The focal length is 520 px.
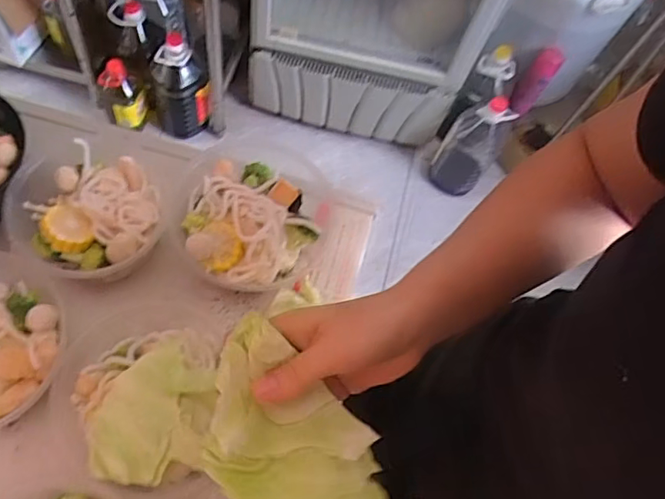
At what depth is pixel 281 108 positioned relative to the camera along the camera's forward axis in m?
1.746

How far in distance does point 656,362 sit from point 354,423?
243 millimetres

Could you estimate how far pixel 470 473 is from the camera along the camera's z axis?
1.431 feet

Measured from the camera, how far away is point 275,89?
66.29 inches

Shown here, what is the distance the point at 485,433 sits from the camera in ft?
1.454

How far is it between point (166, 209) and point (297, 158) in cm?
128.4

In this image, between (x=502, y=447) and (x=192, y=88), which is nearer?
(x=502, y=447)

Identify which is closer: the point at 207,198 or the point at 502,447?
the point at 502,447

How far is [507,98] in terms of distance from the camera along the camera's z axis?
1.570m

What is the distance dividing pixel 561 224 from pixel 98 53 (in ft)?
5.183

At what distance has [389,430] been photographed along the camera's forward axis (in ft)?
1.500

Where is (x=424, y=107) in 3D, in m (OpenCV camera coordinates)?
(0.257, -0.419, 1.632)

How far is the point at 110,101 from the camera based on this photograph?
1.527 meters

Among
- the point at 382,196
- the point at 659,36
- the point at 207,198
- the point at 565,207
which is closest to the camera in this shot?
the point at 565,207

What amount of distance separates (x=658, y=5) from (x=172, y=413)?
6.378ft

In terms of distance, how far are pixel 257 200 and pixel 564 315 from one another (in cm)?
28.8

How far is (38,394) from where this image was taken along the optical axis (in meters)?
0.426

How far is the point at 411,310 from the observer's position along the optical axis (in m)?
0.349

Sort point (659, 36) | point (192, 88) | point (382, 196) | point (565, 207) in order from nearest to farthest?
point (565, 207) < point (659, 36) < point (192, 88) < point (382, 196)

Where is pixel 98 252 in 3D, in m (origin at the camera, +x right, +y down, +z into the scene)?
(-0.233, 0.002, 0.490)

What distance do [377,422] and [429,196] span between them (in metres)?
1.354

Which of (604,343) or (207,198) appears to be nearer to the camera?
(604,343)

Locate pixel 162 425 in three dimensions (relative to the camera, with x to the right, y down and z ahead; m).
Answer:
(-0.139, 0.143, 0.405)
